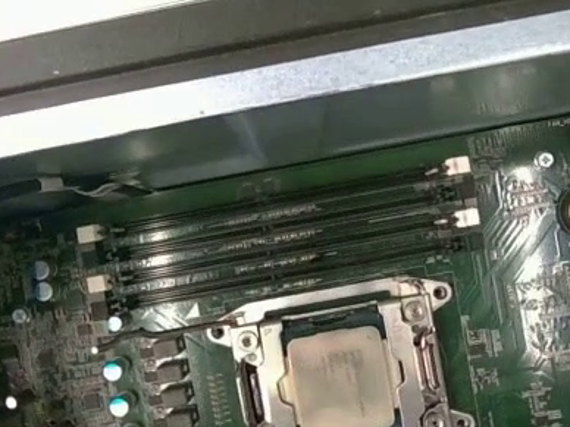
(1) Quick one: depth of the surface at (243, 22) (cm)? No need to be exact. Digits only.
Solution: 10
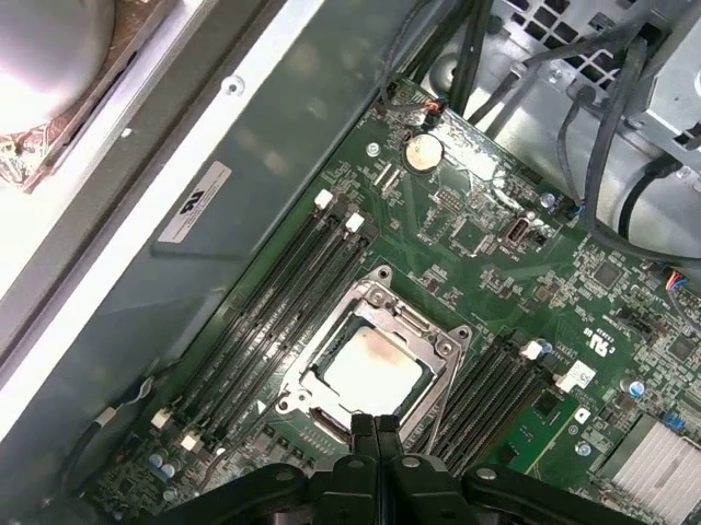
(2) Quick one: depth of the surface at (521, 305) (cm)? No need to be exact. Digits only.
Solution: 24
